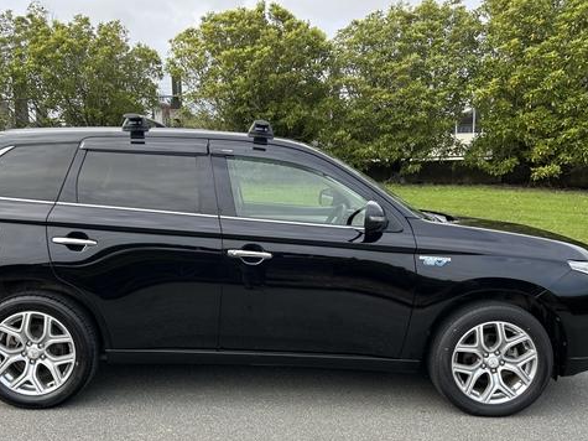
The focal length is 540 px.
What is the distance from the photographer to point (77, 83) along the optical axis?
17101 millimetres

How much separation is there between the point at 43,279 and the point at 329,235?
1854mm

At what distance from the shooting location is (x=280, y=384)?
12.9 ft

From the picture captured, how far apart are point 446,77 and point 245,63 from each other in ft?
20.3

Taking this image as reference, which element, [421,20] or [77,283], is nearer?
[77,283]

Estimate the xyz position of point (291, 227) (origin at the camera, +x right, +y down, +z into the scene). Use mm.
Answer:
(-19, 44, 3483)

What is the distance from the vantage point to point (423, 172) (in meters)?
18.5

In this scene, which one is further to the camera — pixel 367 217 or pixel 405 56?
pixel 405 56

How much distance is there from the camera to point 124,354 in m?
3.49

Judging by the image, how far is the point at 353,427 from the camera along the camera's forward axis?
336 centimetres

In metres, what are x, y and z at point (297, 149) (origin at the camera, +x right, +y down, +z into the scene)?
(0.02, -0.48, 3.72)

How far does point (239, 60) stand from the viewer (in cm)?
1730

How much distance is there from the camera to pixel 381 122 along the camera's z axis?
17.4m

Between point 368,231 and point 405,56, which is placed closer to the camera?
point 368,231

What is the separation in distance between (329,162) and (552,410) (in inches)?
87.2

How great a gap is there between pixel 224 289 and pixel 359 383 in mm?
1321

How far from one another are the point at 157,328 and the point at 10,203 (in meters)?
1.26

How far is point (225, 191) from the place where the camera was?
11.7 feet

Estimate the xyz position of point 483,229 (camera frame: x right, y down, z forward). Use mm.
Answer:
(1264, 64, 3740)

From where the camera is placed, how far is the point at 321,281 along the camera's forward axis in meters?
3.46

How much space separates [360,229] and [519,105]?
578 inches
